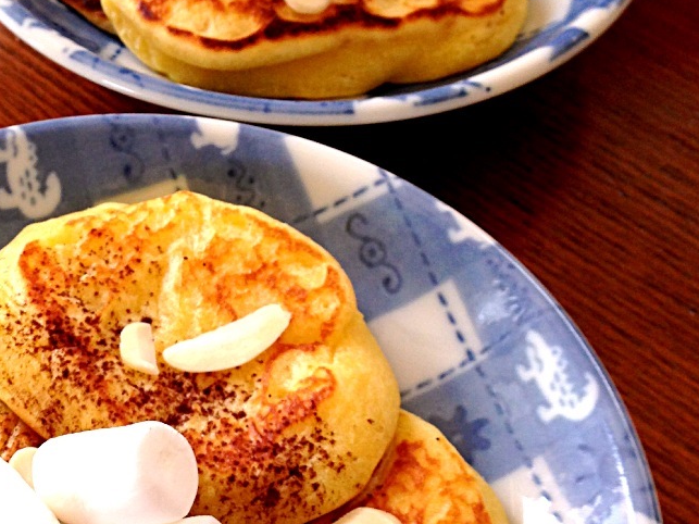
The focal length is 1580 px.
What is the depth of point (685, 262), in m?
0.331
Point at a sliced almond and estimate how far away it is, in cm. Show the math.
Location: (229, 342)
Endpoints: (177, 369), (285, 310)
Span in pixels = sqrt((285 - 177)**2 + (369 - 310)**2) = 123 px
Actual span ~ 2.1 cm
Distance = focal length * actual span / span in pixels = 1580 * 2.1 / 123 = 27.0 cm
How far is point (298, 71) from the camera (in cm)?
33.5
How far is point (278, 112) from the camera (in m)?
0.313
